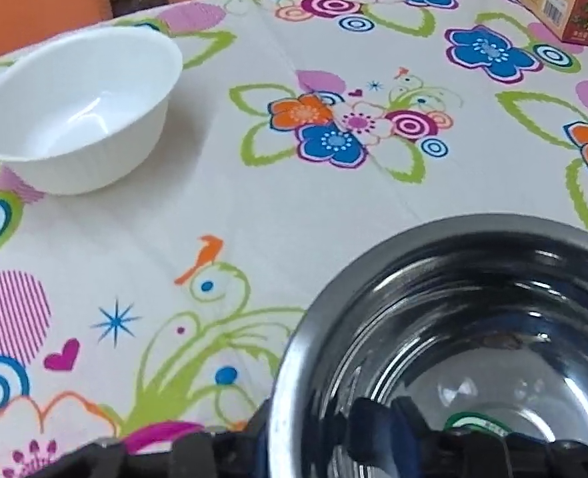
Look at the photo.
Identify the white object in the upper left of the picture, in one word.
Bowl
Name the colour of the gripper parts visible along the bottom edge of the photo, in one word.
Black
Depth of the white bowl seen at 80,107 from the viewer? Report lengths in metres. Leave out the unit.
0.270
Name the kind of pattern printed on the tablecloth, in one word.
Floral
